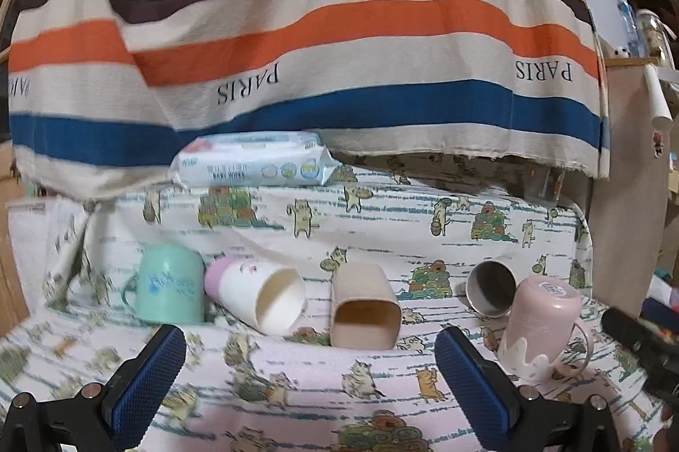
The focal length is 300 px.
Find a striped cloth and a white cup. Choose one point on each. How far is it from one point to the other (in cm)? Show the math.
Striped cloth: pixel (382, 36), depth ~ 33.8 cm
White cup: pixel (270, 301), depth ~ 35.2 cm
Gap across the image ~ 39.6 cm
Depth gap = 35.2 - 33.8 = 1.4 cm
Total distance = sqrt(gap across the image**2 + depth gap**2) = sqrt(39.6**2 + 1.4**2) = 39.6 cm
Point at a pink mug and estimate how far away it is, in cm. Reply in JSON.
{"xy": [545, 310], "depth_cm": 20.6}
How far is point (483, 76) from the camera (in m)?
0.308
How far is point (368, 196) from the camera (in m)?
0.375
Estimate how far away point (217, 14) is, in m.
0.304
